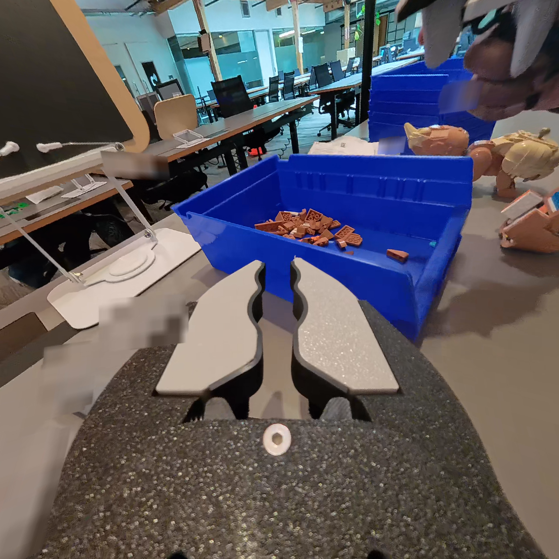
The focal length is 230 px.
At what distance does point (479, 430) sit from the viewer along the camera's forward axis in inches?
6.34

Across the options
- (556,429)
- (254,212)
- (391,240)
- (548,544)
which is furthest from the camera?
(254,212)

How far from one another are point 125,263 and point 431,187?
0.47 m

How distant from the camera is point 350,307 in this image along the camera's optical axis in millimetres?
91

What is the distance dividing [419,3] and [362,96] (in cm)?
143.7

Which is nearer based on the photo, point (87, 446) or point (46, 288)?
point (87, 446)

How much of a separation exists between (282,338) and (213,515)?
206mm

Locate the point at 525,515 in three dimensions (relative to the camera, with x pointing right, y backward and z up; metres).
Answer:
(0.137, -0.130, -0.131)

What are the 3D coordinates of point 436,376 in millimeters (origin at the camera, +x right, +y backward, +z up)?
(45, -67, -27)

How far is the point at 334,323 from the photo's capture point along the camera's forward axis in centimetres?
8.4

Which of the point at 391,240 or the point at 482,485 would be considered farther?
the point at 391,240

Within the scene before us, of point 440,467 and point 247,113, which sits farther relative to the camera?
point 247,113

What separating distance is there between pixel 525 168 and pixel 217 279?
1.500 feet

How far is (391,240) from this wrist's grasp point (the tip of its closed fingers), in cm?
25.0

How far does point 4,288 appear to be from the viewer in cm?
216.1

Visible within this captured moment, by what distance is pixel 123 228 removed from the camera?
1.85m

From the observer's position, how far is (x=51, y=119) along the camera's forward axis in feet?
1.04

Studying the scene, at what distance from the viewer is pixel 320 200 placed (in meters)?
0.39

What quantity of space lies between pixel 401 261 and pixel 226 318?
27.1 cm

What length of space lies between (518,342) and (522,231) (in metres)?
0.13

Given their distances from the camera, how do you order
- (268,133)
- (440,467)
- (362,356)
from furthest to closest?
(268,133) → (362,356) → (440,467)

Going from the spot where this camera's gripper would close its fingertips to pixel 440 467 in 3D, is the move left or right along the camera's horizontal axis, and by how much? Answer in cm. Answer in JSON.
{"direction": "right", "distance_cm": 3.2}

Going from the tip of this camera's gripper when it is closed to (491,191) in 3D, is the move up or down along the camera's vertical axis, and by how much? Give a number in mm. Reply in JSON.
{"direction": "up", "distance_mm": 134}

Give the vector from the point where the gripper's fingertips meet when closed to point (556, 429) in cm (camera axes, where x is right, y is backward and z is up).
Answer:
(18.3, -1.0, -10.8)

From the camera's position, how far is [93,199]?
128.3 centimetres

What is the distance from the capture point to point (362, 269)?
16.3 centimetres

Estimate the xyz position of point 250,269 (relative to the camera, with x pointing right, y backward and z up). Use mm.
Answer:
(-14, -115, 5)
